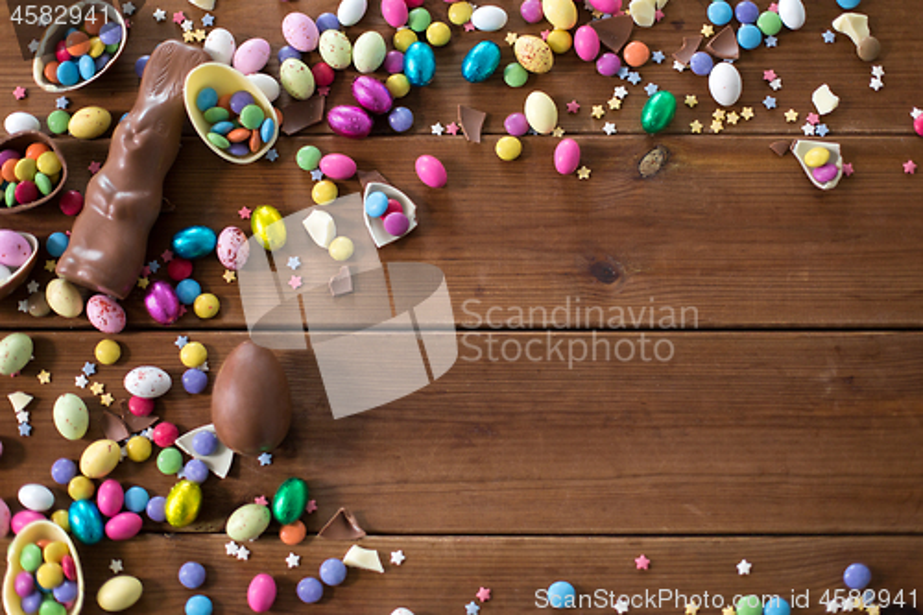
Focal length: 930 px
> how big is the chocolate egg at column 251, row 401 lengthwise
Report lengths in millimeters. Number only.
60
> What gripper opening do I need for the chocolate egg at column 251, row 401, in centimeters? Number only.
4
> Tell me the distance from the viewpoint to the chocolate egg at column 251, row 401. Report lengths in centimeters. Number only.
50
